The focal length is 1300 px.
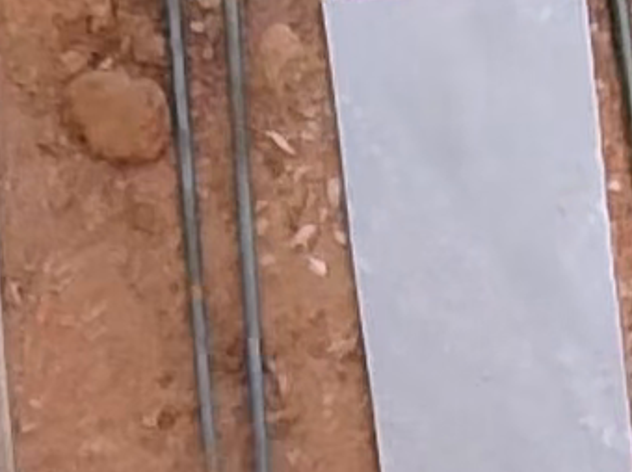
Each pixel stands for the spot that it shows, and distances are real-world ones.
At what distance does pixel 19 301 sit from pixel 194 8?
155mm

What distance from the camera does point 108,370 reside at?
1.987 feet

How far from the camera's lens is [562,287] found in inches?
23.40

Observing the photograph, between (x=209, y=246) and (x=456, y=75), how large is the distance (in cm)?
13.5

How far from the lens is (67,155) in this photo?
1.974 ft

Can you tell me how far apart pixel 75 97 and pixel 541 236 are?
0.220 m

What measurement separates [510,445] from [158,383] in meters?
0.166

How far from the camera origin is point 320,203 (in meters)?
0.599

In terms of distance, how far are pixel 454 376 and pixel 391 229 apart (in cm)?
7.3

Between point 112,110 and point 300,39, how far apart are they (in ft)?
0.297

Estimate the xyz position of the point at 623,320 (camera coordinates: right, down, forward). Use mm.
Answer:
(142, 39, 601)

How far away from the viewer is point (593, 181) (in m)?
0.599

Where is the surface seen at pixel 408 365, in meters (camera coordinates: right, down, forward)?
(0.042, 0.059, 0.593)

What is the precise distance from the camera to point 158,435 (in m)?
0.607

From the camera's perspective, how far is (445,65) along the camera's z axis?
591mm

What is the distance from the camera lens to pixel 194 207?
59.6cm

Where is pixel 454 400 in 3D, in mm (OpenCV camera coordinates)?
(64, 76, 594)

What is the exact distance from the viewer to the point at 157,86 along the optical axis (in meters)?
0.589
